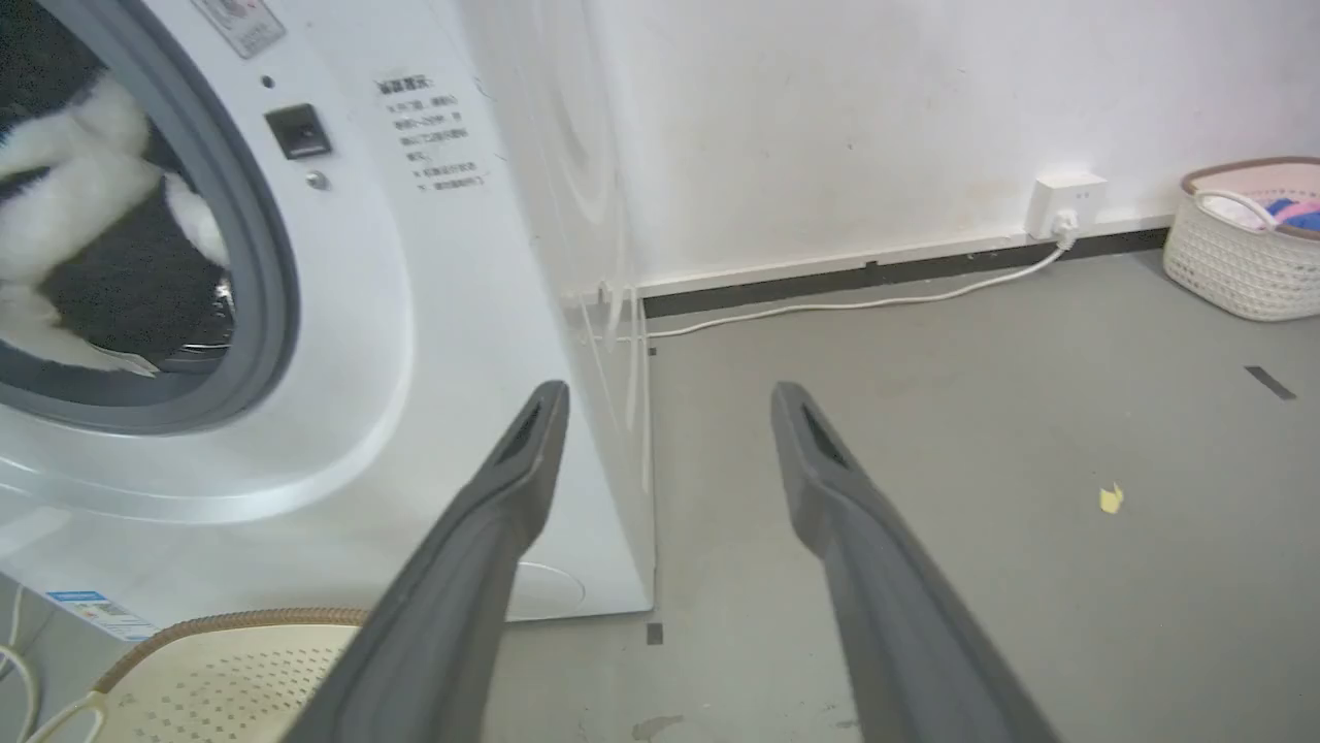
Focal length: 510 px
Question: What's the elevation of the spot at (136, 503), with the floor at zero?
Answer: Roughly 25.9 cm.

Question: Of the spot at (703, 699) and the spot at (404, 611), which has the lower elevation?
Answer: The spot at (703, 699).

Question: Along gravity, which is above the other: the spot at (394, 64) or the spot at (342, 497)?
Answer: The spot at (394, 64).

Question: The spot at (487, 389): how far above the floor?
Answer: Roughly 33.8 cm.

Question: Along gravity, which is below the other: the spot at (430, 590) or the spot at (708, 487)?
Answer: The spot at (708, 487).

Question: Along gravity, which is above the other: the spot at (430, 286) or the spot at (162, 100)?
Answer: The spot at (162, 100).

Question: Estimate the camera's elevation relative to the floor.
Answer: Roughly 52.6 cm.

